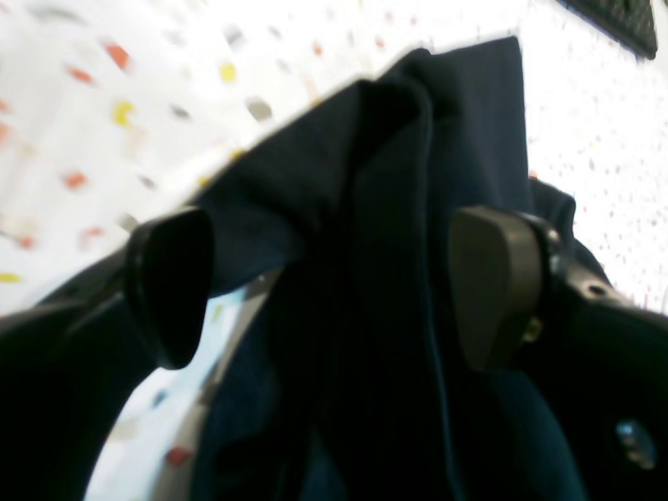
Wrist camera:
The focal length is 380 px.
the spot at column 57, row 99 z-depth (centimeters): 15
the spot at column 566, row 40 z-depth (centimeters): 38
the spot at column 7, row 208 z-depth (centimeters): 14
